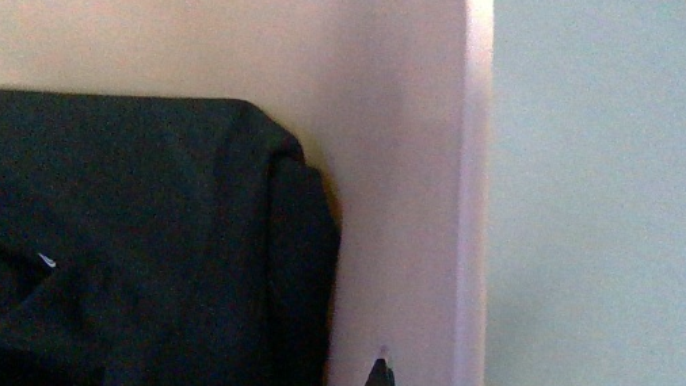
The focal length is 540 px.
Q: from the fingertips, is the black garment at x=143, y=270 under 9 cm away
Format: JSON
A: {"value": false}
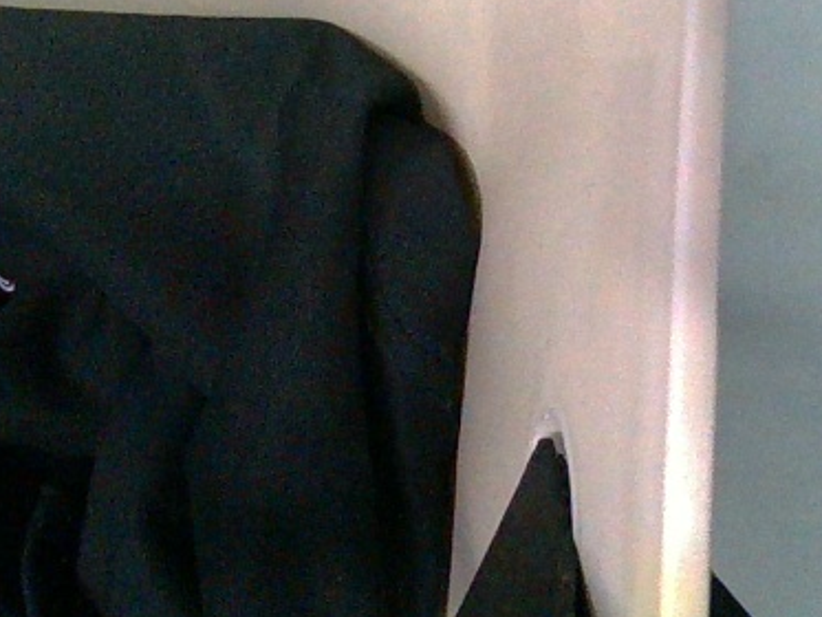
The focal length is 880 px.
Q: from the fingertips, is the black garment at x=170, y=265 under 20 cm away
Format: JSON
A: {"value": true}
